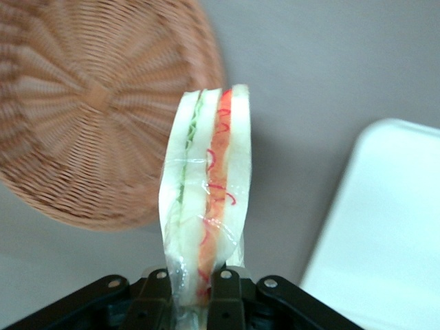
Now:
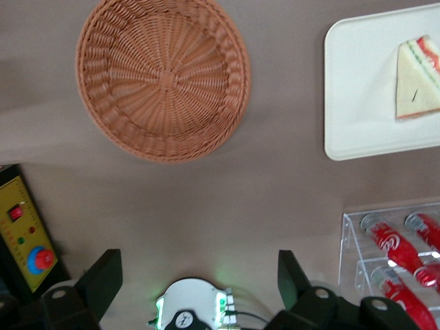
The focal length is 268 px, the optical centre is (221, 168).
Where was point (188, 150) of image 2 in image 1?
[86, 211]
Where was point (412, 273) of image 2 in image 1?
out of view
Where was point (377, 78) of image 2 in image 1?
[416, 223]
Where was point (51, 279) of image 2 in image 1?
out of view
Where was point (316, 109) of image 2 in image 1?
[306, 229]
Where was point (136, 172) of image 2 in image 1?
[20, 203]
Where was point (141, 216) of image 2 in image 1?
[10, 262]
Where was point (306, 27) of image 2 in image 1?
[335, 106]
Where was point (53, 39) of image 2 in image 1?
out of view
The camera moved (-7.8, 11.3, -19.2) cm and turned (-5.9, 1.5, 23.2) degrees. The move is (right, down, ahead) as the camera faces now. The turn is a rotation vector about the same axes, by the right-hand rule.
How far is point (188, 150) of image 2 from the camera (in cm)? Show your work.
Same point in image 1: (86, 211)
Lens distortion: small
Corrected for the turn = (86, 211) rotated by (5.9, -1.5, -23.2) degrees = (103, 235)
Disparity in x = 103 - 188 = -85 px
Pixels from centre = 103 - 221 = -118 px
Depth = (focal length * move right - pixels from centre * move ahead) / disparity = (268 * (-7.8) - (-118) * (-19.2)) / (-85) = (-2090.4 - 2265.6) / (-85) = -4356 / (-85) = 51.2 cm
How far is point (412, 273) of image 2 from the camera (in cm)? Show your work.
Same point in image 1: out of view, so can't triangulate
Estimated depth: about 51.5 cm
